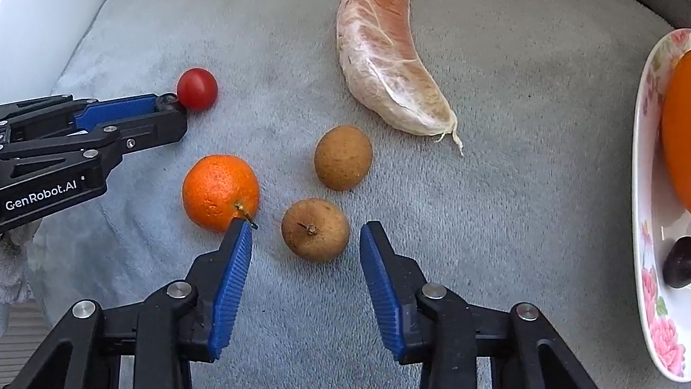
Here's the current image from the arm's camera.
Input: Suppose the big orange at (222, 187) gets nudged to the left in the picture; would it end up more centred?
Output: no
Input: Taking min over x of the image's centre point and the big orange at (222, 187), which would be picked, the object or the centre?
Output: the object
